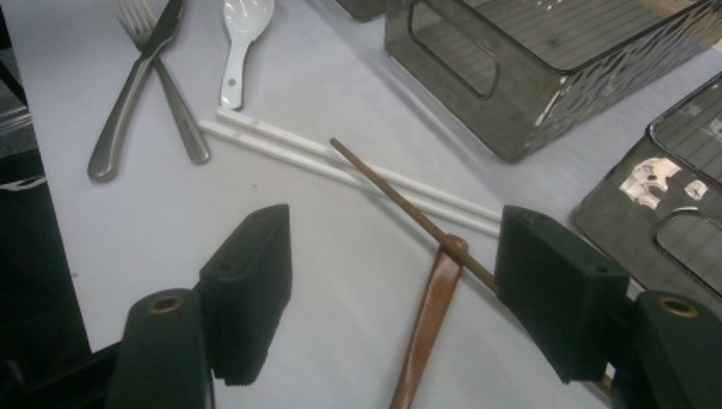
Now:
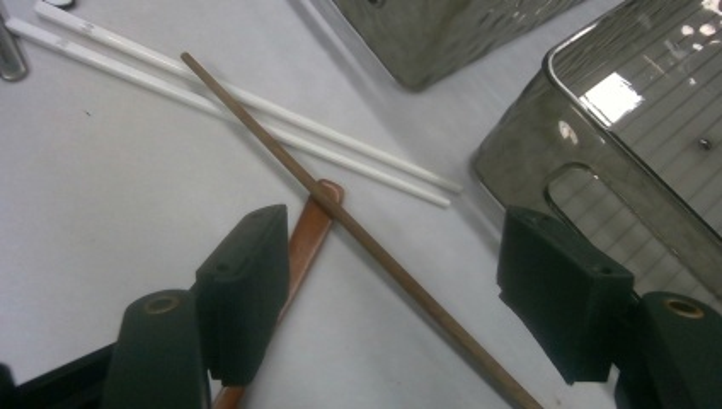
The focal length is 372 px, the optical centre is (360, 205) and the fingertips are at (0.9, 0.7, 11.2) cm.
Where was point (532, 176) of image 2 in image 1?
[636, 226]
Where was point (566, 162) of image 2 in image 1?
[674, 211]
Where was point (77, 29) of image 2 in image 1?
[247, 125]
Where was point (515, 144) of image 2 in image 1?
[618, 199]
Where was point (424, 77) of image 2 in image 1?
[521, 151]
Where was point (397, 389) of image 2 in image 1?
out of view
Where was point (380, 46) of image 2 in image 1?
[481, 129]
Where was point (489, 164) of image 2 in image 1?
[590, 220]
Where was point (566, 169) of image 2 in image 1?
[674, 217]
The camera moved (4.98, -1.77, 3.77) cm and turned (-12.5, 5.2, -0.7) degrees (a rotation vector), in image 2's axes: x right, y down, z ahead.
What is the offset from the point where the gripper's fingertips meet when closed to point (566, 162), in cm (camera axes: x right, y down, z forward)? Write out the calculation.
Same point in image 1: (674, 211)
Lens distortion: small
Corrected for the turn = (674, 211) rotated by (12.5, -5.2, 0.7) degrees = (626, 135)
Disparity in x = 626 - 566 = 60 px
Pixels from centre = 626 - 360 = 266 px
Depth = (focal length · move right - pixels from centre · move ahead) / disparity = (372 · 4.98 - 266 · 3.77) / 60 = (1852.56 - 1002.82) / 60 = 849.74 / 60 = 14.2 cm
Right of the camera = (x - centre x) · depth / focal length = (566 - 360) · 14.2 / 372 = 7.9 cm
Down from the camera = (y - centre y) · depth / focal length = (162 - 205) · 14.2 / 372 = -1.6 cm
Offset = (right, down, depth) - fingertips = (7.9, -1.6, 14.2) - (0.9, 0.7, 11.2) = (7.0, -2.3, 3.0) cm
Between the fingers? no
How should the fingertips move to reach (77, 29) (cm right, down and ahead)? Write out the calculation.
Same point in image 1: (247, 125)
Lens distortion: small
Corrected for the turn = (247, 125) rotated by (12.5, -5.2, 0.7) degrees = (200, 28)
Disparity in x = 200 - 77 = 123 px
Pixels from centre = 200 - 360 = -160 px
Depth = (focal length · move right - pixels from centre · move ahead) / disparity = (372 · 4.98 - (-160) · 3.77) / 123 = (1852.56 - (-603.2)) / 123 = 2455.76 / 123 = 20.0 cm
Right of the camera ≈ -15.4 cm
Down from the camera ≈ -9.5 cm
Offset = (right, down, depth) - fingertips = (-15.4, -9.5, 20.0) - (0.9, 0.7, 11.2) = (-16.3, -10.2, 8.8) cm
Between the fingers? no
